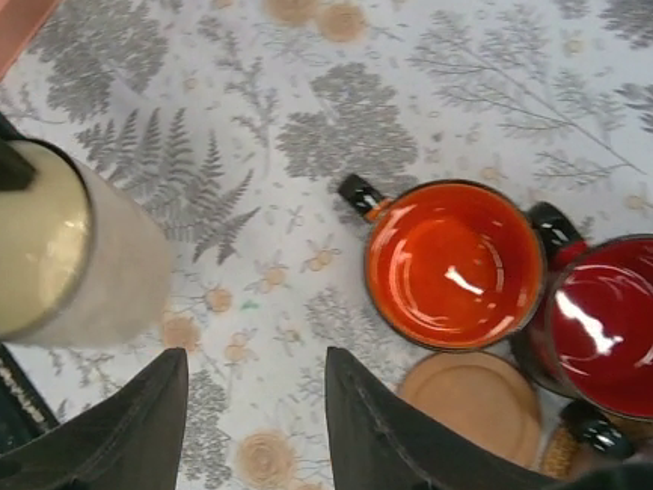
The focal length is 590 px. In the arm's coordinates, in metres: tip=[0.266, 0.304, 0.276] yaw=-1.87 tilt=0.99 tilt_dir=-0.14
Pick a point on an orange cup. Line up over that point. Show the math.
Orange cup: at (453, 254)
Going straight down, the gripper lands at: (350, 349)
Gap right in the picture ~ 0.067 m
Gap up in the picture ~ 0.060 m
Picture right, in the arm's axes = (cos(yaw), sin(yaw)) = (cos(-1.87), sin(-1.87)) = (-0.295, -0.956)
Picture up, in the arm's axes = (-sin(yaw), cos(yaw)) = (0.956, -0.295)
Move = gap right * picture right + gap up * picture up = 0.067 * (-0.295, -0.956) + 0.060 * (0.956, -0.295) = (0.038, -0.082) m
Goal = tip + move = (0.266, 0.304) + (0.038, -0.082) = (0.304, 0.222) m
Length of the move = sqrt(0.038**2 + (-0.082)**2) = 0.090 m
Lined up already (within 0.02 m)? 0.090 >= 0.02, so no
